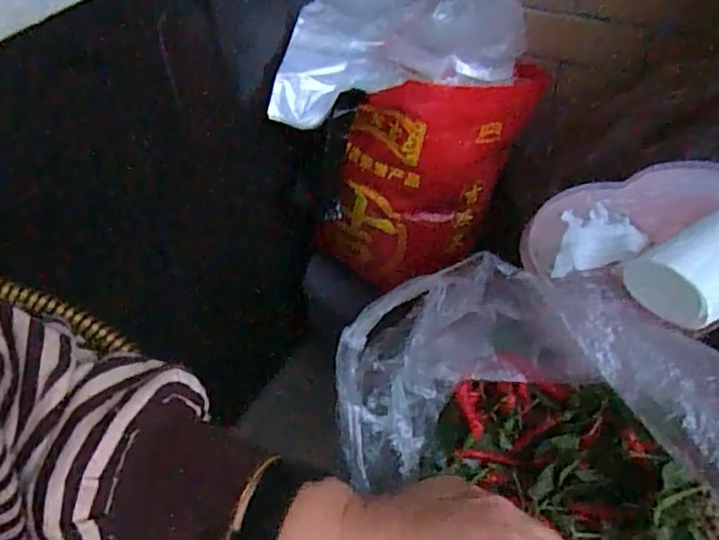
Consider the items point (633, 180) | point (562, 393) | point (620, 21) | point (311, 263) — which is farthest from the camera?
point (311, 263)

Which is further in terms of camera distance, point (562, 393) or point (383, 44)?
point (383, 44)

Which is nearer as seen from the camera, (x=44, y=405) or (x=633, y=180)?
(x=44, y=405)

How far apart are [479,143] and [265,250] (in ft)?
1.146

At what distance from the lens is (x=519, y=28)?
779 mm

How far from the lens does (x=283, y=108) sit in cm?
77.3

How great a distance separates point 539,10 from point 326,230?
1.324 feet

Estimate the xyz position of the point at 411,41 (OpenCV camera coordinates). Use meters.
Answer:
(0.064, -0.294, 0.755)

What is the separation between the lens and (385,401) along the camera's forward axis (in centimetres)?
38.5

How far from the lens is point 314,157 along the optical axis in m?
0.805

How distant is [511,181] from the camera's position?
2.601 ft

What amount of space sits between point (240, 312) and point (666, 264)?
0.656 m

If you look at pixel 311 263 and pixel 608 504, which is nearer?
pixel 608 504

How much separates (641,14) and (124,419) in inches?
28.54

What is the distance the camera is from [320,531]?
29.1 centimetres

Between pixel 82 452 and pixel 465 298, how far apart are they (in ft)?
0.702

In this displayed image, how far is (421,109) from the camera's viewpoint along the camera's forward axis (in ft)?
2.395

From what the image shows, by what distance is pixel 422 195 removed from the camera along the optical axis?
812 mm

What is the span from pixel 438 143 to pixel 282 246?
0.283 m

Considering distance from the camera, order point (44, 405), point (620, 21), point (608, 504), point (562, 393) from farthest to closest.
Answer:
point (620, 21) > point (562, 393) > point (608, 504) > point (44, 405)

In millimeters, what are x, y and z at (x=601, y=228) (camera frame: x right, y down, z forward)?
(183, -32, 468)

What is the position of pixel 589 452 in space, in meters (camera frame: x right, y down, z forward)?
(0.145, 0.116, 0.390)

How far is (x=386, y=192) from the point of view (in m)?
0.818
